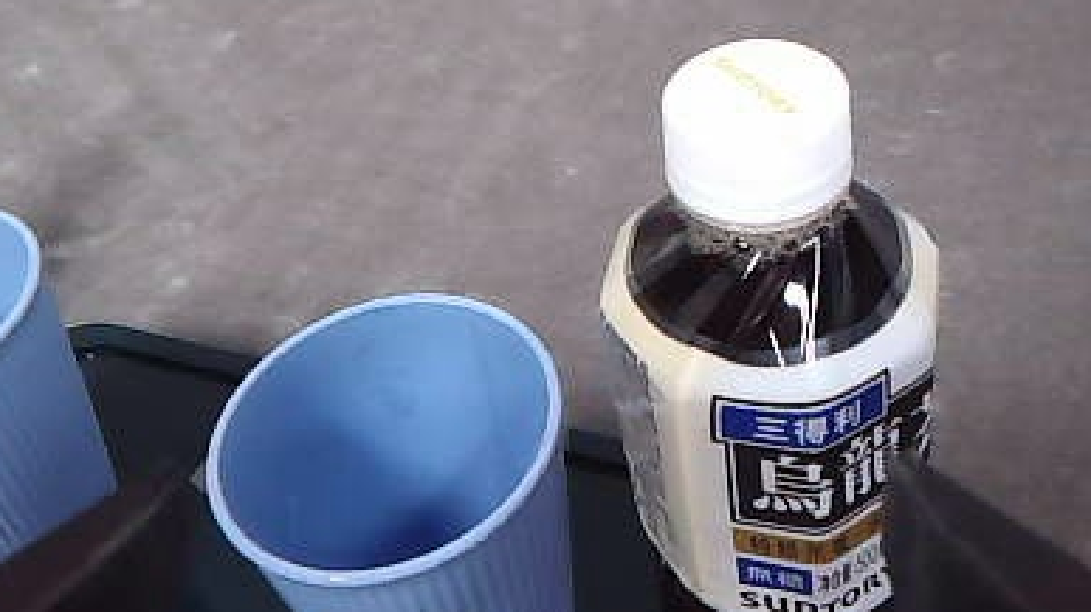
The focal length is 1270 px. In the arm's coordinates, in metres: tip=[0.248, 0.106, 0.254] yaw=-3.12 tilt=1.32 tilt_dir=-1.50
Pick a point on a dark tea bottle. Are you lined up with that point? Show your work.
Dark tea bottle: pixel (779, 430)
Going straight down, the gripper lands: below the picture
Error right in the picture ≈ 0.027 m
Error up in the picture ≈ 0.067 m
Picture right, in the arm's axes = (cos(yaw), sin(yaw)) = (cos(-3.12), sin(-3.12)) = (-1.000, -0.022)
Picture up, in the arm's axes = (-sin(yaw), cos(yaw)) = (0.022, -1.000)
Move = error right × picture right + error up × picture up = 0.027 × (-1.000, -0.022) + 0.067 × (0.022, -1.000) = (-0.026, -0.068) m
New position = tip + move = (0.248, 0.106) + (-0.026, -0.068) = (0.222, 0.038) m
Length of the move = √((-0.026)² + (-0.068)²) = 0.073 m
Lined up (within 0.02 m)? 0.073 ≥ 0.02, so no
